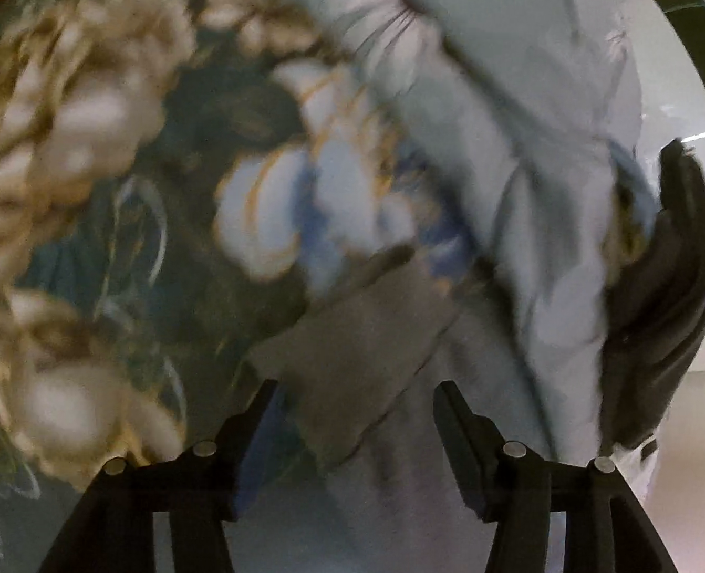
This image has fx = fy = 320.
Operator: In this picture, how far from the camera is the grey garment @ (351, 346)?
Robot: approx. 171 millimeters
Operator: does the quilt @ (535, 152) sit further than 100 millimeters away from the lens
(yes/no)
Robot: yes
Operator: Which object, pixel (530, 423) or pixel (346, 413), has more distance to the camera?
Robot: pixel (530, 423)
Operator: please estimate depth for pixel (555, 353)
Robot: approx. 239 millimeters
